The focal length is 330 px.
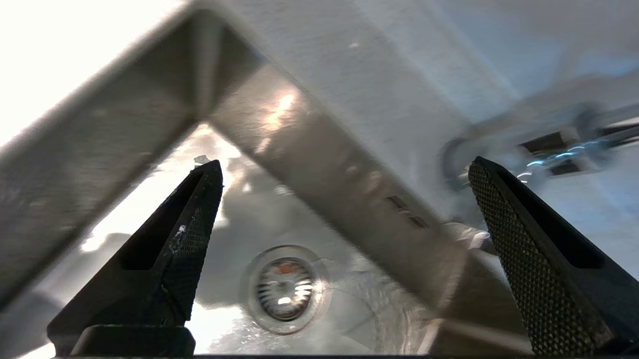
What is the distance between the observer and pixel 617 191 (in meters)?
0.292

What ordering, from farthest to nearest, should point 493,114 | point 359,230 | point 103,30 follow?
point 359,230 > point 493,114 > point 103,30

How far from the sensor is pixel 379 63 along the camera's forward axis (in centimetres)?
28.7

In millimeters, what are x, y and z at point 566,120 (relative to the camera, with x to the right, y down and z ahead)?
(150, -38, 194)

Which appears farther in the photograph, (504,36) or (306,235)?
(306,235)

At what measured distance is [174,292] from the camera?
0.265 ft

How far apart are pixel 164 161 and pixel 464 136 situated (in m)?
0.346

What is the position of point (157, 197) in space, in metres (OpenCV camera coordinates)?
(-0.199, 0.017, 0.399)

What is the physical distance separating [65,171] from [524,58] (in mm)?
379

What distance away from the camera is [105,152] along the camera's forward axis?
303 millimetres

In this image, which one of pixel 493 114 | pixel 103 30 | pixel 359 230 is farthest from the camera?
pixel 359 230

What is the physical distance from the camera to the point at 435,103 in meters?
0.301

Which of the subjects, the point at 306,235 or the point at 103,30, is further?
the point at 306,235

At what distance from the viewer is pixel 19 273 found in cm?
33.2

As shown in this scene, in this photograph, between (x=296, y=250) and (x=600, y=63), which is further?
(x=296, y=250)

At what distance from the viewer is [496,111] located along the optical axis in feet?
0.952

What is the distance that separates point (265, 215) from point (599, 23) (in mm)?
378

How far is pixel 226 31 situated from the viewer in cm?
25.9

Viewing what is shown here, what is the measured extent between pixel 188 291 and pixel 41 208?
0.929ft

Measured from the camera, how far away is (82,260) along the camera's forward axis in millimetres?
357

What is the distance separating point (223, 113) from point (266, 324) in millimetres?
275

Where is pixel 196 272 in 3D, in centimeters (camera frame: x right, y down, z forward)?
(-3.6, 2.6, 9.5)

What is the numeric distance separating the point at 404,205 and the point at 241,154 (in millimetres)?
234
